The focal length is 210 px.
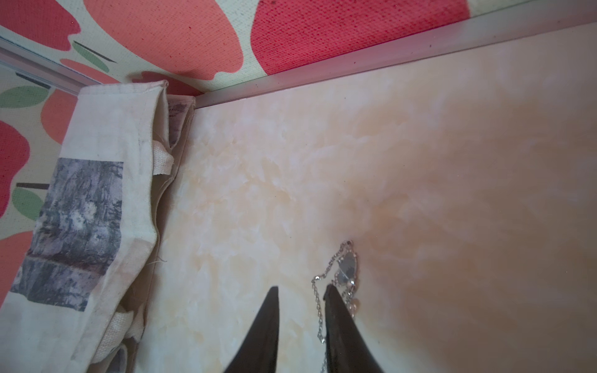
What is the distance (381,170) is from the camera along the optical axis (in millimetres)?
122

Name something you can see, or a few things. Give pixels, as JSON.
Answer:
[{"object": "silver necklace", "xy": [347, 267]}]

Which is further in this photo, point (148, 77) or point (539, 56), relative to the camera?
point (148, 77)

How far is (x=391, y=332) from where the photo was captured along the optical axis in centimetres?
10.0

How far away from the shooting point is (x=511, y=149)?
92mm

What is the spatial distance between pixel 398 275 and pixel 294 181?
8.6 cm

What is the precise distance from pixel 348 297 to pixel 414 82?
0.122 meters

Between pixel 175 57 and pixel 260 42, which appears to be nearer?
pixel 260 42

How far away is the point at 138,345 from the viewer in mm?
226

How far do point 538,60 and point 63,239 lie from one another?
1.466ft

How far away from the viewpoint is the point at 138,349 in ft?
0.738

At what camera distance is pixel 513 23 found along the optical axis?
104 mm

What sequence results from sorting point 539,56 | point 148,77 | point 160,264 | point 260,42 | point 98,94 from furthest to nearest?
1. point 148,77
2. point 98,94
3. point 160,264
4. point 260,42
5. point 539,56

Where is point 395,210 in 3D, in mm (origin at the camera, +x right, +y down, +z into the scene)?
(52, 15, 113)

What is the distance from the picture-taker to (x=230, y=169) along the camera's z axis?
20.7 cm

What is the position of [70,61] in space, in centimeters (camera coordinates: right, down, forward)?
(-37.8, -18.3, 34.4)

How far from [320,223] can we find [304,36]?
150mm

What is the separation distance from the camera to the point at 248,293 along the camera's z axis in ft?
0.515
